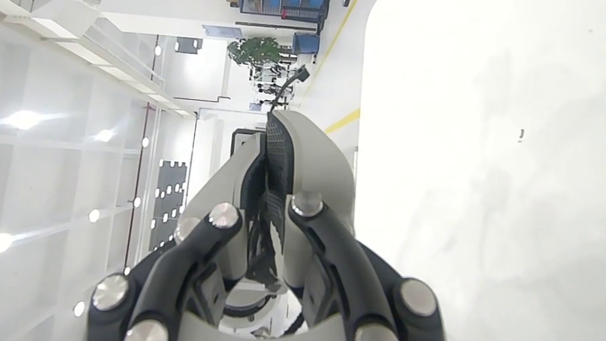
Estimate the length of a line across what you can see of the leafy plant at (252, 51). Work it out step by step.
True size ≈ 101.6 cm
Endpoints: (228, 51), (280, 51)
Size in the image = 280 - 228 = 52 px
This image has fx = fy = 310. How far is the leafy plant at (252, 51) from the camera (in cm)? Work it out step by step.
Distance from the camera = focal length * true size / size in the image = 310 * 101.6 / 52 = 605.7 cm
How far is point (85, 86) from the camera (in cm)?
641.8
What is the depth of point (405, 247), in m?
0.45
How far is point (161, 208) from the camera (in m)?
8.13
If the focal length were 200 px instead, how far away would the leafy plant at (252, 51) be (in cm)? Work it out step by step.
Distance from the camera = focal length * true size / size in the image = 200 * 101.6 / 52 = 390.8 cm
